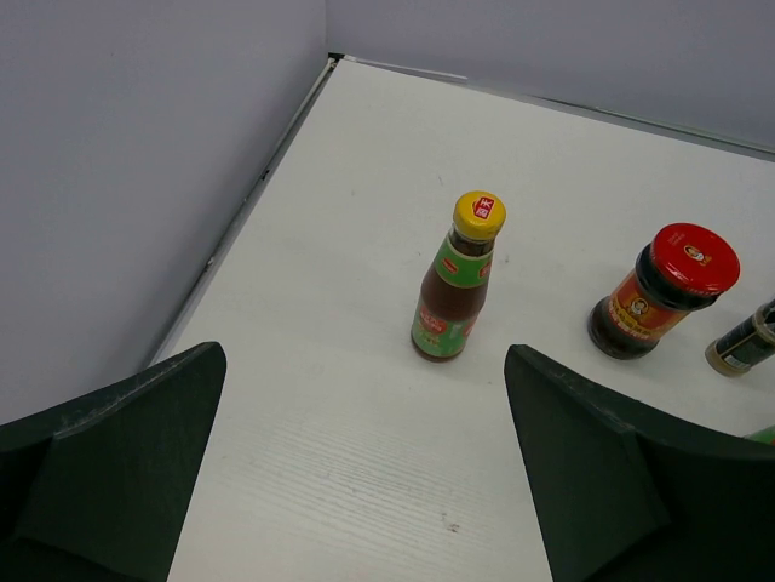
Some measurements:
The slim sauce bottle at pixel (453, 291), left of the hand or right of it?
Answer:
right
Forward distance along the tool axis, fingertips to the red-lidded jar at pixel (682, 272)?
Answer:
6.2 in
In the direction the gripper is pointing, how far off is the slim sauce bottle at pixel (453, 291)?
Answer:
5.7 in
